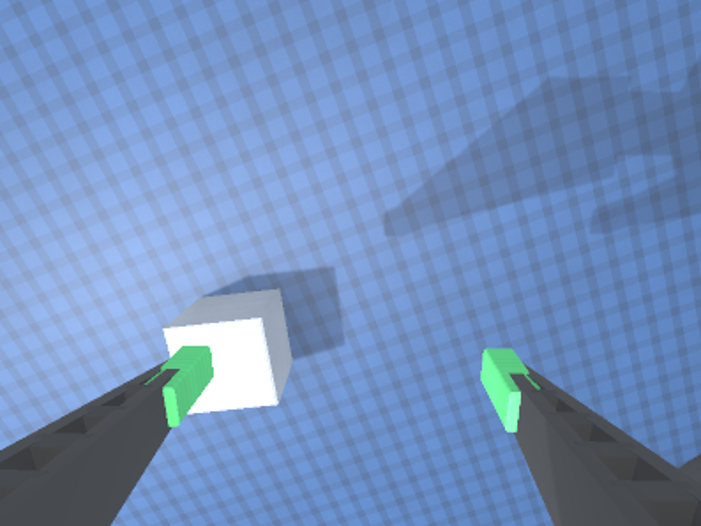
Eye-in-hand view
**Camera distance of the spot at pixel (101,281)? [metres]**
About 0.194 m.

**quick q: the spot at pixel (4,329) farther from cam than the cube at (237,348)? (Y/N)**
Y.

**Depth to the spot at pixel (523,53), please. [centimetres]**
About 16.5 cm.

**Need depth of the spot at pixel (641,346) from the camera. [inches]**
About 7.7 in.

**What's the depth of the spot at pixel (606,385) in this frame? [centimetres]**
About 20.2 cm.

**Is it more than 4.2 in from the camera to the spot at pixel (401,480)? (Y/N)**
Y.

